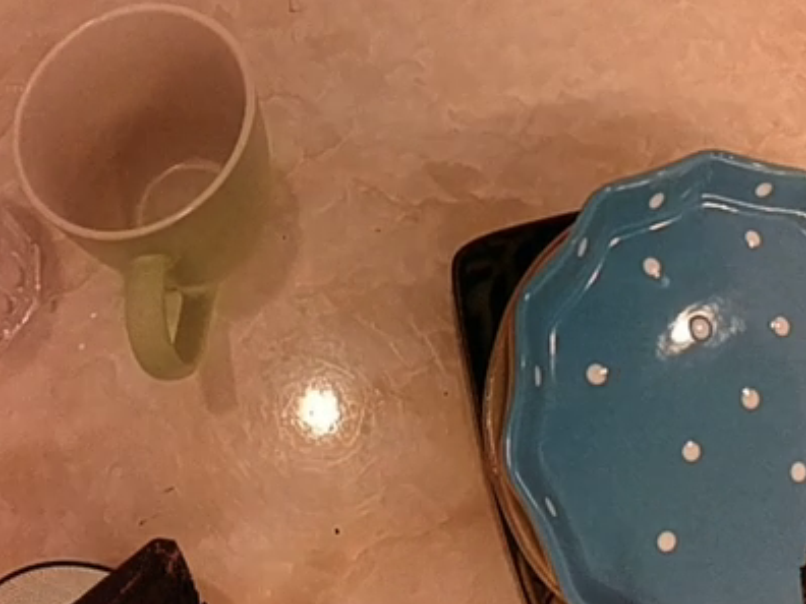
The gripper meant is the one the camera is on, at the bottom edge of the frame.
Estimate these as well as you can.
forward gap from the jaw tips along the approach axis to the pale green ceramic mug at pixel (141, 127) - 0.19m
the blue white-dotted scalloped plate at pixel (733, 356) horizontal side vs hand - right
TCP lateral offset to the pale green ceramic mug - left 0.14m
depth reading for the blue white-dotted scalloped plate - 0.26m
